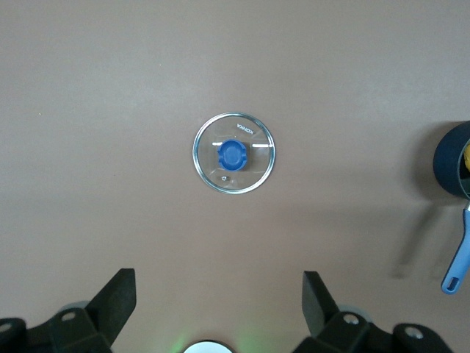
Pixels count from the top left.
Is the pixel column number of the blue handle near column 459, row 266 higher than that of the image's centre column? -> Yes.
Does a tool sliding straight from the blue handle to the blue knob move toward the image's right edge? -> No.
